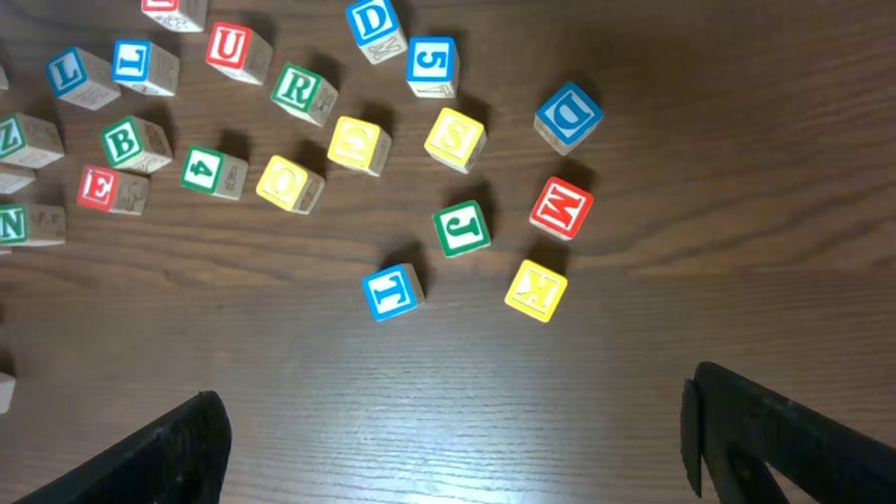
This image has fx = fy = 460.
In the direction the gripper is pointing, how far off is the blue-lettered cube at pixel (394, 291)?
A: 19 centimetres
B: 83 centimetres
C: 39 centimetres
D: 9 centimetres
A
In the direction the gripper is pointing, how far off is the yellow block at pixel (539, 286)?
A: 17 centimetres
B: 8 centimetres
A
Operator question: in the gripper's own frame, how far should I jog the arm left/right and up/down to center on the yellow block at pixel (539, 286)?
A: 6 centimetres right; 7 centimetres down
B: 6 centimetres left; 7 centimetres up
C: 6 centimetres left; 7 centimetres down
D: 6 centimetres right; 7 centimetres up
A
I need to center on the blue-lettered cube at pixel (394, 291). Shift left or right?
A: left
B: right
A
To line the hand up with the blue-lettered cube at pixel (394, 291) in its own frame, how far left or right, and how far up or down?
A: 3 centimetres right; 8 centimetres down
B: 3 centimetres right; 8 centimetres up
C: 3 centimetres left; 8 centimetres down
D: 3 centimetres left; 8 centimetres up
C
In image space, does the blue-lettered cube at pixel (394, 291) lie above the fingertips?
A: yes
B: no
A
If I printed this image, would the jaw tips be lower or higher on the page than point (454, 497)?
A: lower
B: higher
B
